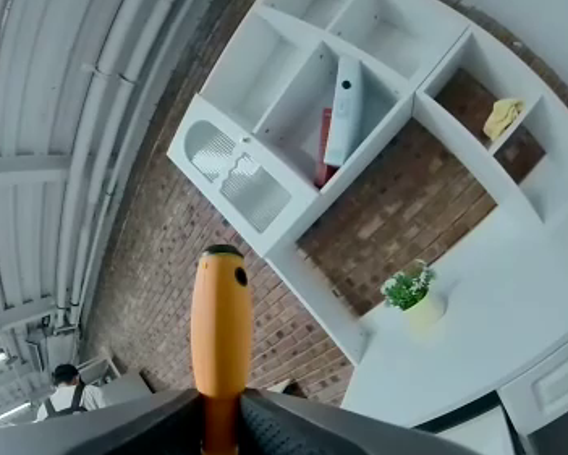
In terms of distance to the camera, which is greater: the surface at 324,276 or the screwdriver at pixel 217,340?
The surface at 324,276
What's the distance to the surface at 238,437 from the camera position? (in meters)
Approximately 0.08m
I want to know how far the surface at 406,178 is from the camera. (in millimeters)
Approximately 956mm
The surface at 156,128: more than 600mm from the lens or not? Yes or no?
Yes
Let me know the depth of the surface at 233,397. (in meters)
Approximately 0.09m
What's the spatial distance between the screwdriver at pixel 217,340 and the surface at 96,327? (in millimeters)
Approximately 3374mm
